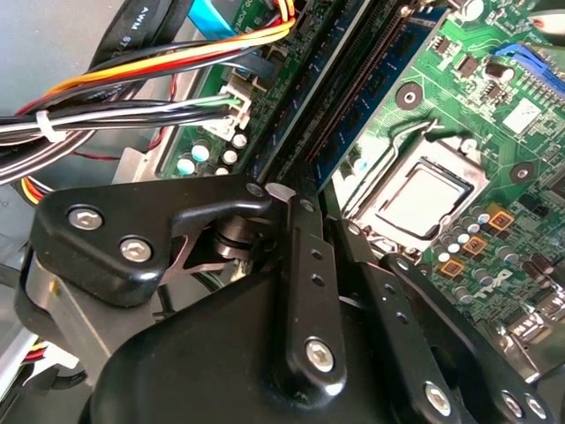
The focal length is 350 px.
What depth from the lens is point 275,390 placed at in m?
0.063

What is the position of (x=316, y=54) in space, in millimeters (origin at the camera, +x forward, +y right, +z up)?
(135, 14, 60)

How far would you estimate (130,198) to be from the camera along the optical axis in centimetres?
8.5

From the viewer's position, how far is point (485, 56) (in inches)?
5.69

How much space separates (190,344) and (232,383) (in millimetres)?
10

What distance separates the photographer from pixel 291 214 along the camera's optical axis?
0.390 ft

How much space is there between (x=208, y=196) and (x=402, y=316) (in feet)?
0.202

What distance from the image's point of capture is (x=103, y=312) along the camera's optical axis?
6.8cm

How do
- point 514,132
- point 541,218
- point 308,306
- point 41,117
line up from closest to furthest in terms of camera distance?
point 308,306 < point 41,117 < point 514,132 < point 541,218

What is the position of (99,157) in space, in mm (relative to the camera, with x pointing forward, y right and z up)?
(177, -93, 26)

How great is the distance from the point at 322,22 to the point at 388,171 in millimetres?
73

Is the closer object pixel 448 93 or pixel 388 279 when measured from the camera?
pixel 388 279

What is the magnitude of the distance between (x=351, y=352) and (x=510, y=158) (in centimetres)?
14.4

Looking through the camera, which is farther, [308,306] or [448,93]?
[448,93]

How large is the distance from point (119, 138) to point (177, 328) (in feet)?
0.446

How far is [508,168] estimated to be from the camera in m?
0.172

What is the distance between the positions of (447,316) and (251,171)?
0.095m

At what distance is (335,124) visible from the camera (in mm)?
153

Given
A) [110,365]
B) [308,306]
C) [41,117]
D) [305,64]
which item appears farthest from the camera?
[305,64]

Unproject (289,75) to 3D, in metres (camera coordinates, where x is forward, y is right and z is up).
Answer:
(0.146, 0.003, 0.056)

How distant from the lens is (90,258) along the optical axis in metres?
0.066

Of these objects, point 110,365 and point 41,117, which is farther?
point 41,117

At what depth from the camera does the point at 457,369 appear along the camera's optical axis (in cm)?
9.3
